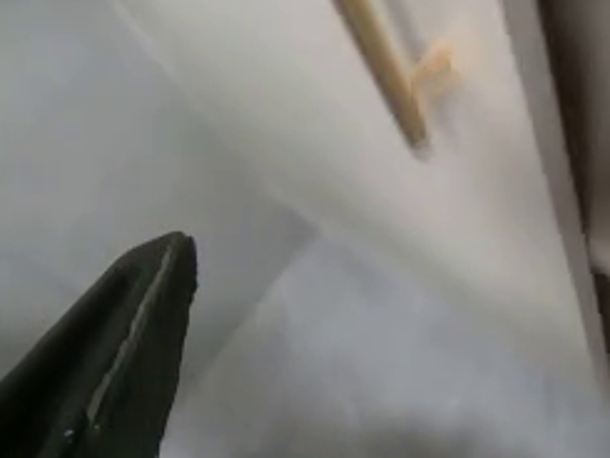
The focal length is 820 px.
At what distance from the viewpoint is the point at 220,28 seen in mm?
552

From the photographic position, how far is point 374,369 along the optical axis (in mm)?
906

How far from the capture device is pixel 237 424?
3.142 feet

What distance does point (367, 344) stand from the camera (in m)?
0.92

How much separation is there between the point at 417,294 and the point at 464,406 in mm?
140

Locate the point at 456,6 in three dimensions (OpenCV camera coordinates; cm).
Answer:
(5.6, -8.2, 30.0)

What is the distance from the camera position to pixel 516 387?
2.717 feet

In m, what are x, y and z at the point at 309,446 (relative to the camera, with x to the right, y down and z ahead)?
(0.008, 0.243, 0.906)

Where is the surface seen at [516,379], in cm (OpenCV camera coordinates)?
(22.4, 15.9, 83.2)

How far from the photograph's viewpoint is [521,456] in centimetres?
79.8

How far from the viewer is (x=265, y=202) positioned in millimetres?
910

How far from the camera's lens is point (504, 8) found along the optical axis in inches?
11.00

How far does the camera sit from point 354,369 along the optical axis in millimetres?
917
